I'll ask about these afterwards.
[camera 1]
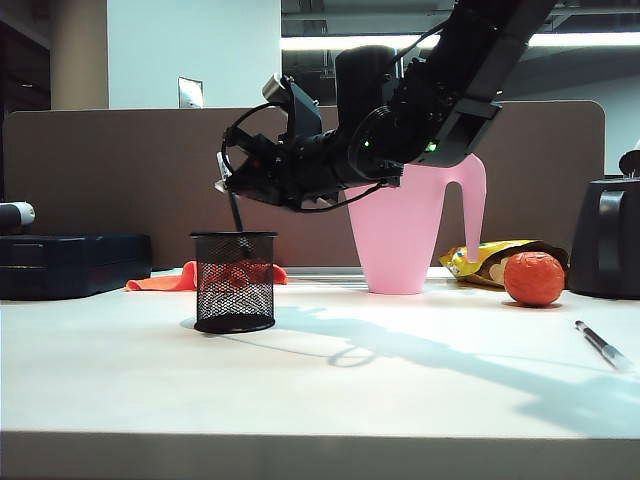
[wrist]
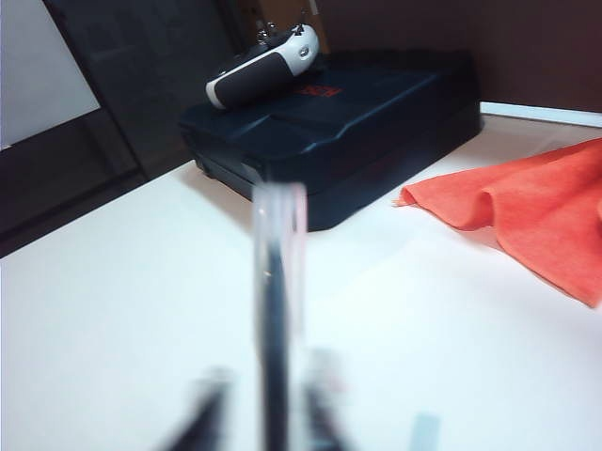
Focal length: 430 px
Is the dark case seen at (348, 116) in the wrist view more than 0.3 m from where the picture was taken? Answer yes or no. yes
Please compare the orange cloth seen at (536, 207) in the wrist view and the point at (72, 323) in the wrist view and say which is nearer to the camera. the orange cloth seen at (536, 207) in the wrist view
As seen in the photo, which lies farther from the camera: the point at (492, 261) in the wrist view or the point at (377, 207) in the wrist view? the point at (377, 207) in the wrist view
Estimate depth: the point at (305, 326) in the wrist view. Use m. 0.333 m
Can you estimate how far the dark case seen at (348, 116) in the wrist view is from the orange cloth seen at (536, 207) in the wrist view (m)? 0.190 m
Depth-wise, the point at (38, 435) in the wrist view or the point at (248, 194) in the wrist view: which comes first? the point at (38, 435) in the wrist view
